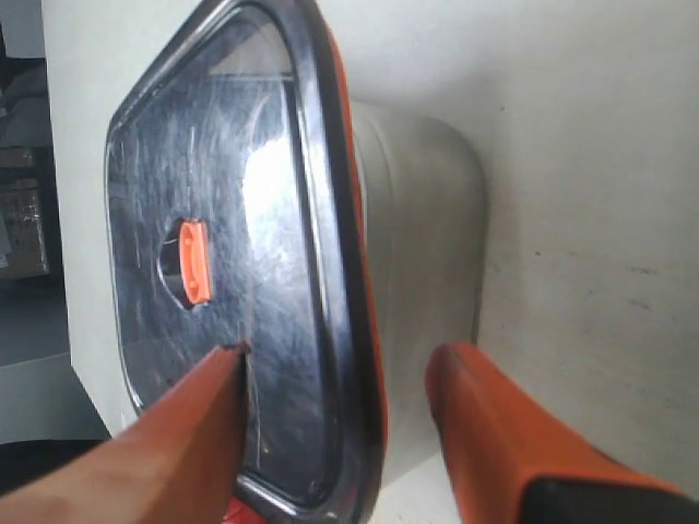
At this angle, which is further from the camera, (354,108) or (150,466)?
(354,108)

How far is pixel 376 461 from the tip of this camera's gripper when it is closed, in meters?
0.022

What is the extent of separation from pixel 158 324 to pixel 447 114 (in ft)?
0.470

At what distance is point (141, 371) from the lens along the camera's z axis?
0.255m

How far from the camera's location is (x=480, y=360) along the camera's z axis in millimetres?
106

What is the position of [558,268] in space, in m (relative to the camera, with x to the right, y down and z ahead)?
(0.062, 0.008, 0.159)

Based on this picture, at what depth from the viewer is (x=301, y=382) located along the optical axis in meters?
0.137

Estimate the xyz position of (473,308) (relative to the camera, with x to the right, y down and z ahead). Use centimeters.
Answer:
(4.2, 2.3, 18.2)

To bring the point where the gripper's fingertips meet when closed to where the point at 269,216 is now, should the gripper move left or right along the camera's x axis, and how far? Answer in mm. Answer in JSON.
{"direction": "left", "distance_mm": 20}

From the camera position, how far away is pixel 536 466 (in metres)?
0.072

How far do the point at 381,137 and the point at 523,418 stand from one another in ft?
0.273

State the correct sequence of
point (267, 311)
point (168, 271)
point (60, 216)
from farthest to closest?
point (60, 216) → point (168, 271) → point (267, 311)

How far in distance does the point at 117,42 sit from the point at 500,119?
1.558ft

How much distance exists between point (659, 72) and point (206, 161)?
126mm

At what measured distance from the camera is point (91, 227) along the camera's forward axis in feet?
2.365

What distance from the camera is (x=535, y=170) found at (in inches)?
6.38

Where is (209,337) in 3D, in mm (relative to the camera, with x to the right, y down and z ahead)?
(-46, 33, 180)

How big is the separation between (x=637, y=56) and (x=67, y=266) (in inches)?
37.70

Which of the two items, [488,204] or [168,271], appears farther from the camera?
[168,271]

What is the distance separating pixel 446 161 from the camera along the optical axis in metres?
0.164

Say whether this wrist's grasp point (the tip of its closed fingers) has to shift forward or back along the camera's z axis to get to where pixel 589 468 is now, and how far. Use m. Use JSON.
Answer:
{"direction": "back", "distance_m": 0.048}

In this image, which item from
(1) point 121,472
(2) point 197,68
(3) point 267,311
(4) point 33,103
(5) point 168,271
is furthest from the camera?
(4) point 33,103

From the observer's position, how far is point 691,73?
0.126 metres

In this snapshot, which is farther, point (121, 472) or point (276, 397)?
point (276, 397)

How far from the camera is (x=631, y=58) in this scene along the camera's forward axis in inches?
5.37

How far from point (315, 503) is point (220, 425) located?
0.060m

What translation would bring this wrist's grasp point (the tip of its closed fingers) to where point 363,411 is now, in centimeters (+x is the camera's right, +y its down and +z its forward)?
(0.4, 0.7, 0.3)
